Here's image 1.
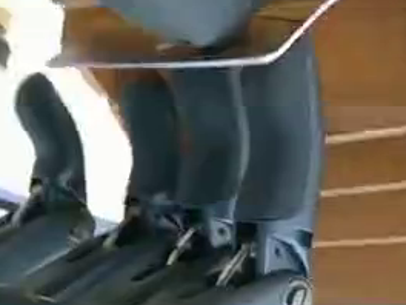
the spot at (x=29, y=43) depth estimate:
0.338 metres
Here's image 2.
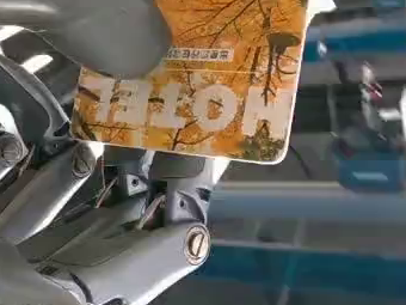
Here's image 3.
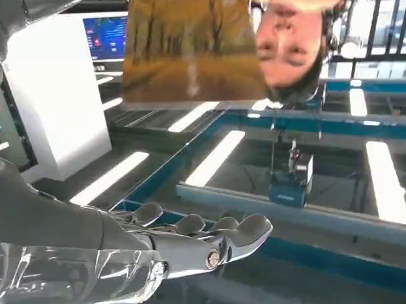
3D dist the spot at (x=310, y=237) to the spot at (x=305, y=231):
0.062 metres
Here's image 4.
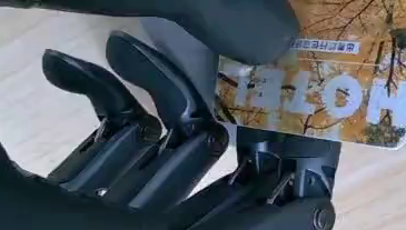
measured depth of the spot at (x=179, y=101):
0.154 metres
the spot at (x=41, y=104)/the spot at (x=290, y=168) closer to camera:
the spot at (x=290, y=168)
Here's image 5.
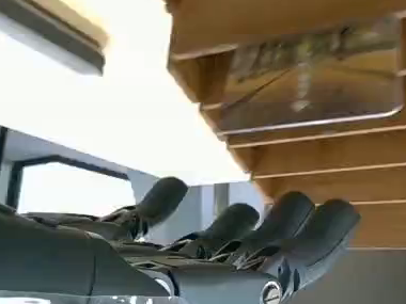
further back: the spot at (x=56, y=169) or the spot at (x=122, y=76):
the spot at (x=56, y=169)
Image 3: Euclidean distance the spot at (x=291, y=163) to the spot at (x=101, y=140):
2.637 metres
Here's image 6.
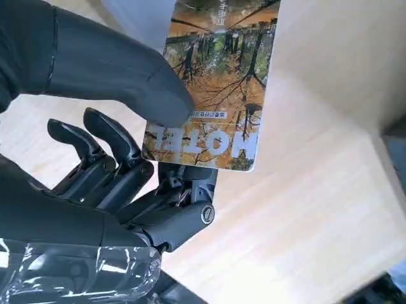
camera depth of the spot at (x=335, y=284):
0.406 metres
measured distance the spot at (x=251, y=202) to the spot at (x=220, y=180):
0.047 metres
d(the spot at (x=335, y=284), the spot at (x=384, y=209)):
0.140 metres
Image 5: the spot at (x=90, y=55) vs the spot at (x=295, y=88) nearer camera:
the spot at (x=295, y=88)
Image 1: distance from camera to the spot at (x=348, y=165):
0.198 metres
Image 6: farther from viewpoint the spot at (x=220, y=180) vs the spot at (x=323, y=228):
the spot at (x=323, y=228)
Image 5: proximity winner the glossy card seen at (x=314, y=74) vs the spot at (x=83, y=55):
the glossy card seen at (x=314, y=74)
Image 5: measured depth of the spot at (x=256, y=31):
0.146 metres
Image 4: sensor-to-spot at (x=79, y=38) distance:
0.181 metres
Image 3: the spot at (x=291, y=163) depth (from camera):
2.050 metres
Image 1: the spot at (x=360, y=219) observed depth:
0.213 metres
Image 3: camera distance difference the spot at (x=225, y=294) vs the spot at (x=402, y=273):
0.290 metres
